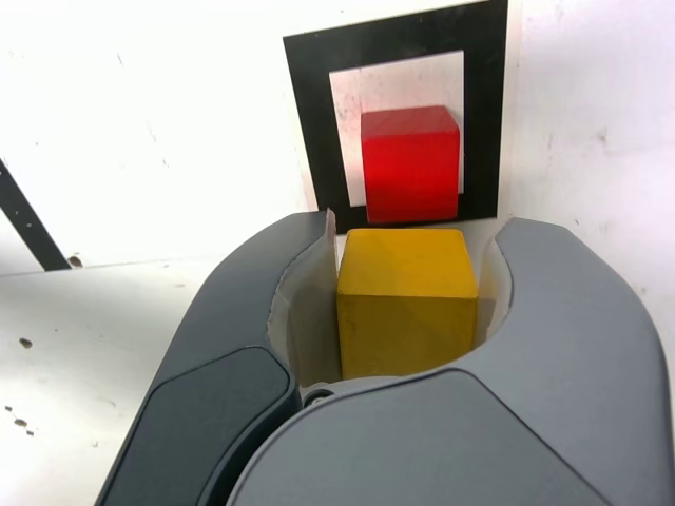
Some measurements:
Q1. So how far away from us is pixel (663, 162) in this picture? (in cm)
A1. About 20.5 cm.

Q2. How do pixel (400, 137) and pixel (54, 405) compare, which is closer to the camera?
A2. Pixel (400, 137).

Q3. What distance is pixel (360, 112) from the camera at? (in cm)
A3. About 20.0 cm.

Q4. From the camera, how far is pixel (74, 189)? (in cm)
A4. About 23.4 cm.

